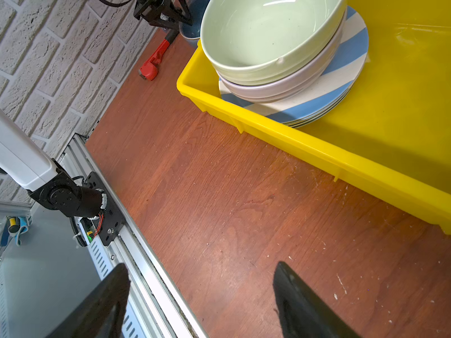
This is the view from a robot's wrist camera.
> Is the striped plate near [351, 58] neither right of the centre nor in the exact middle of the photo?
no
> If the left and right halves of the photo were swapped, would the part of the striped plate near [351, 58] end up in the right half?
no
